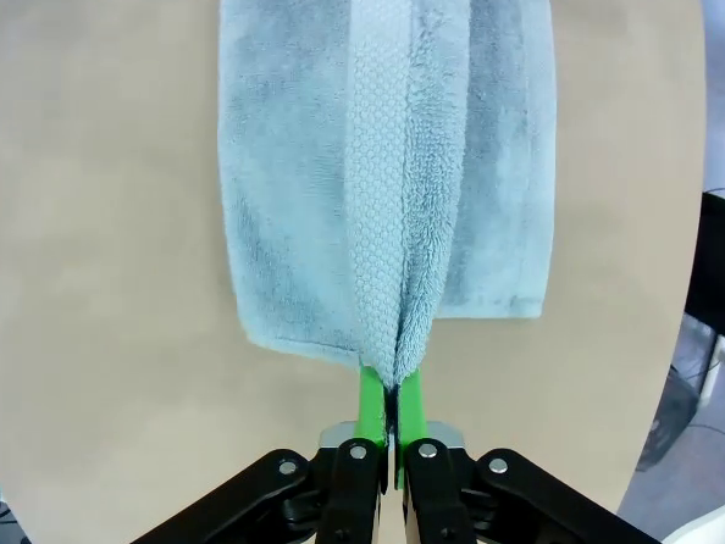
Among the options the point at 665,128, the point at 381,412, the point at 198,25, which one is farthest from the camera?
the point at 665,128

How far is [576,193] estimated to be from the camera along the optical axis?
0.238 meters

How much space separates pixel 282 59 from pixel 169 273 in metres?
0.132

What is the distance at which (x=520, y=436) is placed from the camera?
0.935 ft

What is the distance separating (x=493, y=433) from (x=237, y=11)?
304mm

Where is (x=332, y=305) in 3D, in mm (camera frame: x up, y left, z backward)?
(-16, 15, -218)

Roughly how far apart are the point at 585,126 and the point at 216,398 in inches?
10.93

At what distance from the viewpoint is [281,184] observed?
0.206 m

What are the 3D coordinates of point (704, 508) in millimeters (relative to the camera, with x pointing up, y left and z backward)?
(-1307, -1904, -1667)

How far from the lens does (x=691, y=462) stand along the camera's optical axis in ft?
5.010

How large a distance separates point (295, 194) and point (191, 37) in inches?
4.20

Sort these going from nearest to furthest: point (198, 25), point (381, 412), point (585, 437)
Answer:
point (381, 412) < point (198, 25) < point (585, 437)

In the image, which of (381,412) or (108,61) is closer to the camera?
(381,412)

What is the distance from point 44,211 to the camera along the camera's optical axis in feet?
0.719

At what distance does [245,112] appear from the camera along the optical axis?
203 mm

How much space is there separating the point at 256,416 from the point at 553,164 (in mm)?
235

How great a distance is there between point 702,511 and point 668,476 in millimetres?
653

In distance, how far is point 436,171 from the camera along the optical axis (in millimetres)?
123

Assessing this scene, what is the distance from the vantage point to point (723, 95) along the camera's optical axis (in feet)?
3.517

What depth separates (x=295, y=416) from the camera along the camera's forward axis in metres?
0.267

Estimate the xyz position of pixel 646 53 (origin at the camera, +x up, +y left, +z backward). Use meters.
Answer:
(0.140, -0.178, -0.215)

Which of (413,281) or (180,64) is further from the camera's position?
(180,64)
